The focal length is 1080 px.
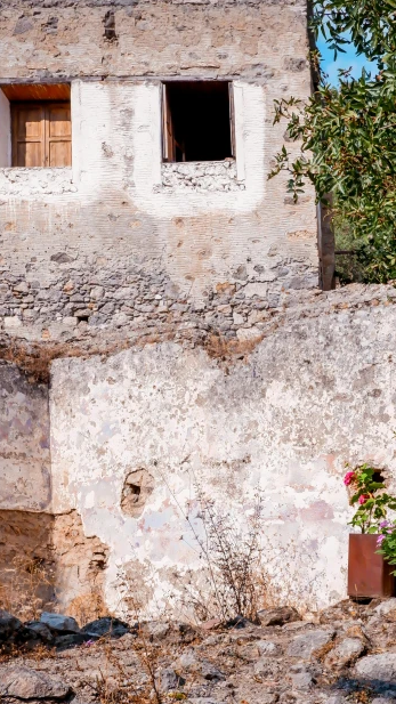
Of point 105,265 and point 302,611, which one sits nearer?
point 302,611

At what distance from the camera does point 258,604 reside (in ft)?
29.0

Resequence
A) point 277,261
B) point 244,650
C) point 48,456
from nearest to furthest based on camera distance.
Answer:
1. point 244,650
2. point 48,456
3. point 277,261

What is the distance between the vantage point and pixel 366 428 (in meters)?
8.97

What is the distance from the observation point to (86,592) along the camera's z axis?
9.67 m

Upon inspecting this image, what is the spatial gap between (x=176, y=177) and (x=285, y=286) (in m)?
1.93

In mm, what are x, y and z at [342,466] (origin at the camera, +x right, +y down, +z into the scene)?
(1209, 952, 8970)

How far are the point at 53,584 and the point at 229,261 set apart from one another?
4.79m

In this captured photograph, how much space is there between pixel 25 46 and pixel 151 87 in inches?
65.5

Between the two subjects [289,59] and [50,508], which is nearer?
[50,508]

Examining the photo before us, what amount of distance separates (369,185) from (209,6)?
285 inches

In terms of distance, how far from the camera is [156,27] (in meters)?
13.5

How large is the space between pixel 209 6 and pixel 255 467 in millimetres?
6759

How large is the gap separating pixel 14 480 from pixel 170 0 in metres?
6.75

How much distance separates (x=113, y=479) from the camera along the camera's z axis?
32.3 ft

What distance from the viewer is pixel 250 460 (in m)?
9.38

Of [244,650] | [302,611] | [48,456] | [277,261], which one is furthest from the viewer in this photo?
[277,261]

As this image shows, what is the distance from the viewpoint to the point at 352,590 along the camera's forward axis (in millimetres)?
7669

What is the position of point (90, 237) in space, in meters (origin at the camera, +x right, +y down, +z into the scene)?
(-1.30, -1.39, 13.16)

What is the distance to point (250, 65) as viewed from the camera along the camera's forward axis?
529 inches

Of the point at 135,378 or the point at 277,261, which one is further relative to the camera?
the point at 277,261

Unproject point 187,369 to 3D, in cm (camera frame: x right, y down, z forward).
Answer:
(-9, 16, 986)

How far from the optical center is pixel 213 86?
44.7 feet
